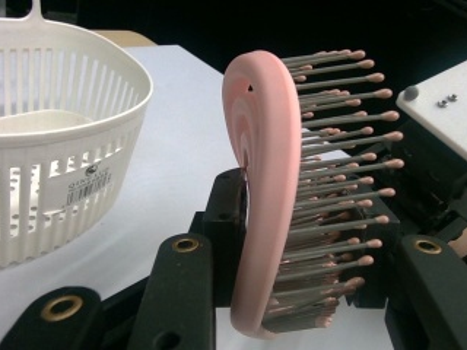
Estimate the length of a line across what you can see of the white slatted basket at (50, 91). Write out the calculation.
Actual size ≈ 15.5 cm
Edge pixels: (51, 22), (51, 250)
Size in the image = 250 - 22 = 228 px
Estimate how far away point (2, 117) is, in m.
0.228
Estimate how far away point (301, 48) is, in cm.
128.5
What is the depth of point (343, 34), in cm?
119.8
